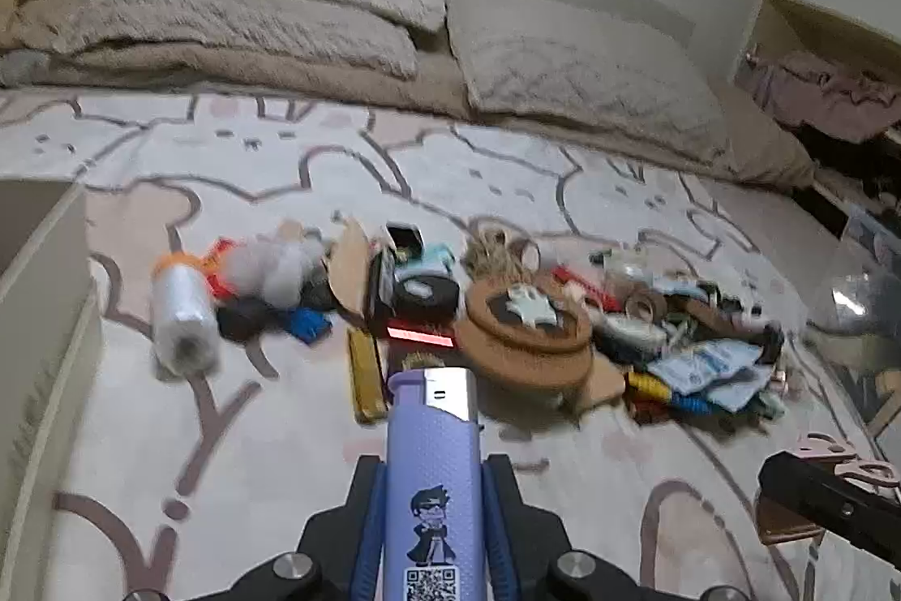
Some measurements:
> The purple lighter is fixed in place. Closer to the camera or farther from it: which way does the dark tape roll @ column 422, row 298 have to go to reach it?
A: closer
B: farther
A
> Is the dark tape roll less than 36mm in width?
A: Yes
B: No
B
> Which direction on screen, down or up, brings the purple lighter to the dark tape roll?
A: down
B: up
B
